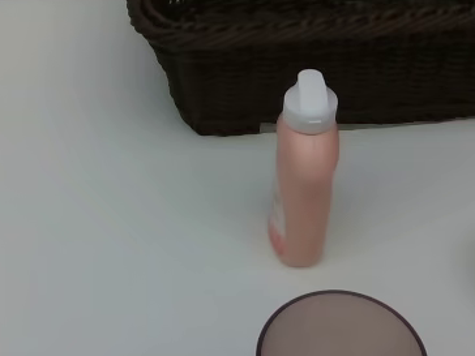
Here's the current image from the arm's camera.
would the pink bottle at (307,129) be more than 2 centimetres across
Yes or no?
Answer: yes
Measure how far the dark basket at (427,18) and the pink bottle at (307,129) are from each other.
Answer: 12.1 centimetres
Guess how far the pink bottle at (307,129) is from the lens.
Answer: 40.7 centimetres
